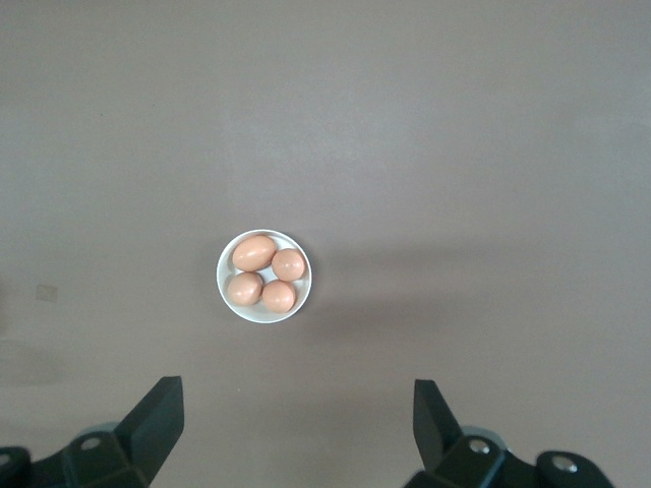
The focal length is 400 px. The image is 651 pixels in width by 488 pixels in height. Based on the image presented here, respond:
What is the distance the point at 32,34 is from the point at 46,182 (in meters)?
0.189

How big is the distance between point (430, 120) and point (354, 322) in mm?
286

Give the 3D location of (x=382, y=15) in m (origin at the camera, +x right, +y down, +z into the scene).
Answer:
(0.068, -0.287, 0.488)

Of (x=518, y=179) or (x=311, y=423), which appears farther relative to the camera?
(x=311, y=423)

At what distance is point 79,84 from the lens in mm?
512

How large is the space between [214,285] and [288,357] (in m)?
0.144

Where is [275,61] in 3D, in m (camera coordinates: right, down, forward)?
(-0.067, -0.235, 0.499)

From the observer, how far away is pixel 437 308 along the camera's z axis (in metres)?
0.535

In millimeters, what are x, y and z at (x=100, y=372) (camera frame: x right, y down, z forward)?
(-330, 184, 565)

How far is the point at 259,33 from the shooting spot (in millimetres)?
495

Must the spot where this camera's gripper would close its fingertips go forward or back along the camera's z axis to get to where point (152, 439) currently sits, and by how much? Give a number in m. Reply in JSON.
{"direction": "back", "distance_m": 0.041}

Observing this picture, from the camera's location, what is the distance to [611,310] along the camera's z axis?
528mm

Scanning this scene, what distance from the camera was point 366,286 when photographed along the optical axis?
0.535 metres

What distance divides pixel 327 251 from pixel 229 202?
14.6cm

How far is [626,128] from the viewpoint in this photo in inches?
19.51

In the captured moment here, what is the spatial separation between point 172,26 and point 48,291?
400 millimetres

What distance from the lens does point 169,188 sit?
52.6cm

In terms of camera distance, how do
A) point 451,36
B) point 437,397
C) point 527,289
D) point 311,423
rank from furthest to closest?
point 311,423
point 527,289
point 451,36
point 437,397

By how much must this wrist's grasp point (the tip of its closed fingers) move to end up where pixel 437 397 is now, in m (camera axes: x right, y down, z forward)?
(0.048, -0.009, -0.032)

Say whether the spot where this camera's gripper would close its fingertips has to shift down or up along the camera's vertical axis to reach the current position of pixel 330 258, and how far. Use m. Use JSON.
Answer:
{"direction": "up", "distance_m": 0.042}

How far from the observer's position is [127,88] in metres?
0.510

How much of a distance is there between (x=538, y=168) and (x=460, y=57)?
174 mm

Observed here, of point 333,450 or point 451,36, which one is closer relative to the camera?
point 451,36

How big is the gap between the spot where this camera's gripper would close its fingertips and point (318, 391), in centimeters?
42.1

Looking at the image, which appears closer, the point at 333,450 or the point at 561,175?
the point at 561,175

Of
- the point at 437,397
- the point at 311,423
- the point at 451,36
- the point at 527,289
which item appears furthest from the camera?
the point at 311,423

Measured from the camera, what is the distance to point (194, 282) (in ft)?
1.778
